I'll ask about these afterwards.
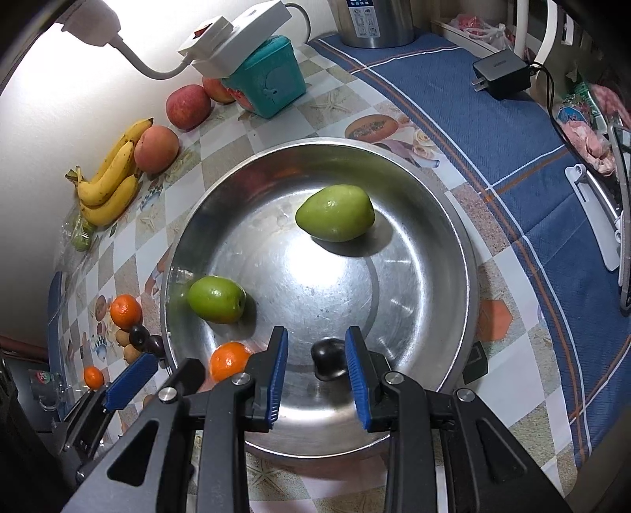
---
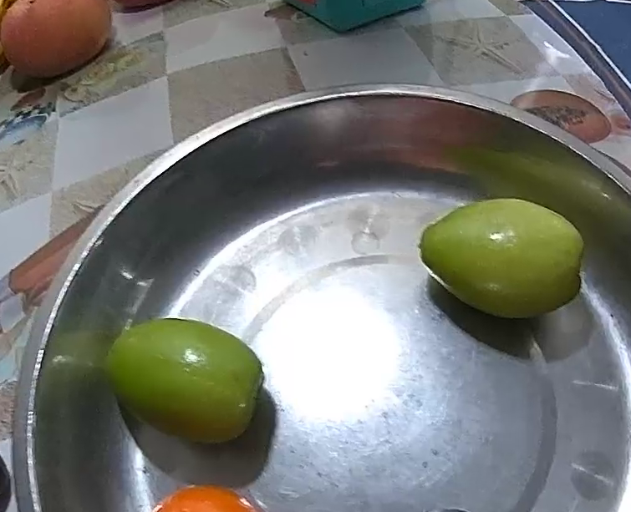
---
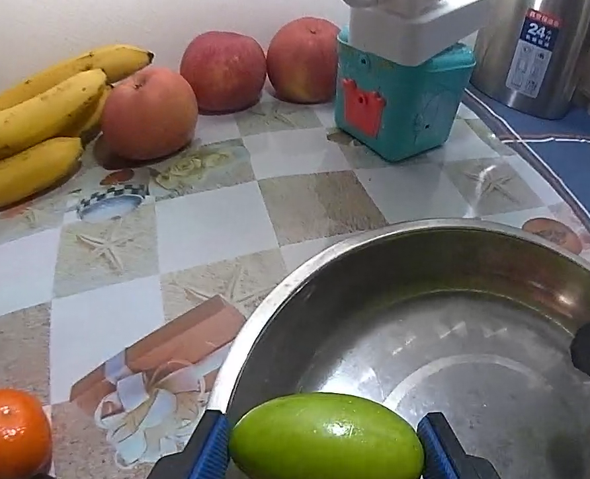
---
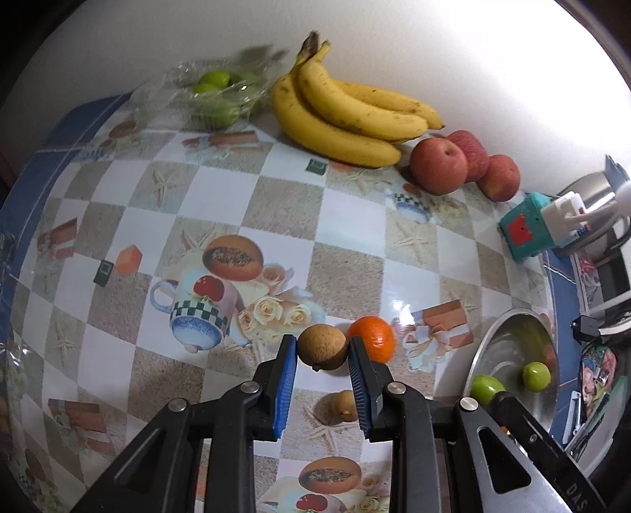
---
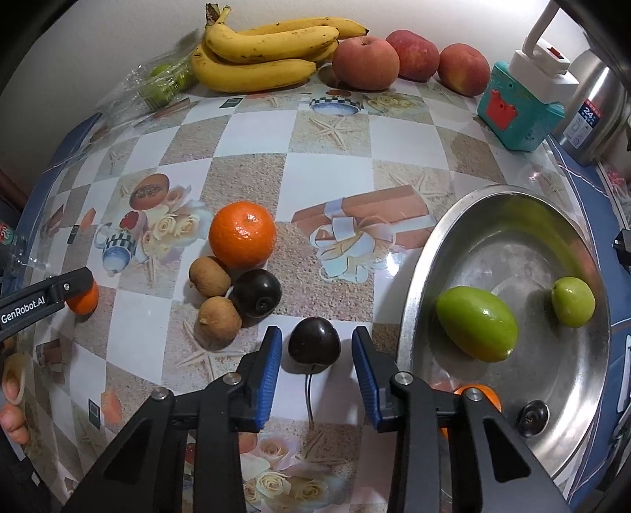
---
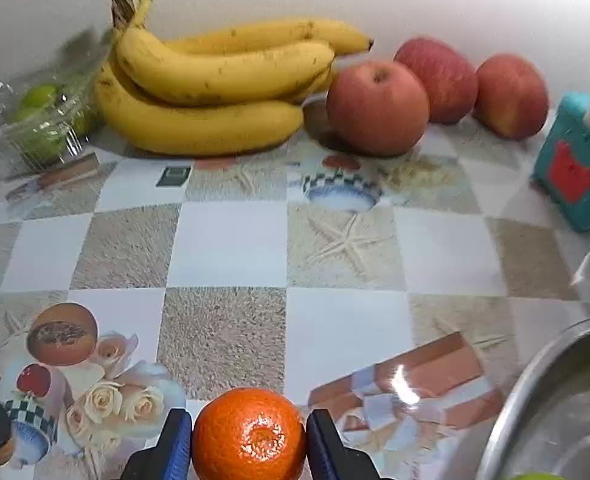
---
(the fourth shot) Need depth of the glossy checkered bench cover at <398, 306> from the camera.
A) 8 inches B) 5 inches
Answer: A) 8 inches
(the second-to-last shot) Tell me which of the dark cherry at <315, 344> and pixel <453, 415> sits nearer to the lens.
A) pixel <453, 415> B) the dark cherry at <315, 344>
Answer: A) pixel <453, 415>
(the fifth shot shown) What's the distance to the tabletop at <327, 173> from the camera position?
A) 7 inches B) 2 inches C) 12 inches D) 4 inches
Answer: A) 7 inches
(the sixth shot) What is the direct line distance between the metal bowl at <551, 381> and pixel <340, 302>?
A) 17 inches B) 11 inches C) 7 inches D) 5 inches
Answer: D) 5 inches
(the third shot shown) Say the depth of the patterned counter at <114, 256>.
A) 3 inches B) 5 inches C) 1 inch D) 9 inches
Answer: D) 9 inches
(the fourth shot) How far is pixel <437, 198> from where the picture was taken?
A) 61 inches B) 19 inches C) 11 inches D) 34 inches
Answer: C) 11 inches
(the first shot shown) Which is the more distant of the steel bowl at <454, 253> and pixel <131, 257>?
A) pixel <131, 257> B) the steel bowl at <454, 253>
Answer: A) pixel <131, 257>
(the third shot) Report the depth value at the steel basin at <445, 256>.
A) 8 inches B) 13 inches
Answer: A) 8 inches
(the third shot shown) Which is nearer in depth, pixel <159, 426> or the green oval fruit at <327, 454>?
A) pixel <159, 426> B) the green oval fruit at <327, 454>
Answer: B) the green oval fruit at <327, 454>
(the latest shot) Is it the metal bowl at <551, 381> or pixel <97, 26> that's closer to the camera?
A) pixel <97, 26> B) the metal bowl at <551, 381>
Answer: B) the metal bowl at <551, 381>
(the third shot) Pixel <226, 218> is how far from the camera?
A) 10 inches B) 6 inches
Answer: A) 10 inches
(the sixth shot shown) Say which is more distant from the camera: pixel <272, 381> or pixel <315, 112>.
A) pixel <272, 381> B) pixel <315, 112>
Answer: B) pixel <315, 112>
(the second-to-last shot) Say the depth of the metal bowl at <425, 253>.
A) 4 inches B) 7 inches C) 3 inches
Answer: A) 4 inches
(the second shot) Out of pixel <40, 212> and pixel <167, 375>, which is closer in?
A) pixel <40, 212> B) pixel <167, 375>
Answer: B) pixel <167, 375>
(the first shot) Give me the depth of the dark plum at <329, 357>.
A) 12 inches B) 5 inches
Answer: B) 5 inches
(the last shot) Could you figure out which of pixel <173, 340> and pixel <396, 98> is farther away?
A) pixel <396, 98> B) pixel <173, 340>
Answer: A) pixel <396, 98>
